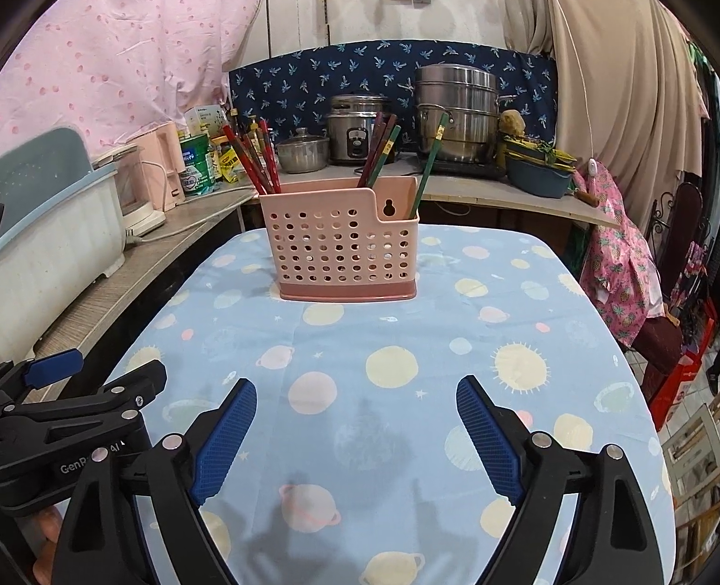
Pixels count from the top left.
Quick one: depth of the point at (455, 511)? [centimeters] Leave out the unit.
15.9
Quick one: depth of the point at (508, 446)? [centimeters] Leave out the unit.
6.1
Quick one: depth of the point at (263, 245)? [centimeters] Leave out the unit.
54.1
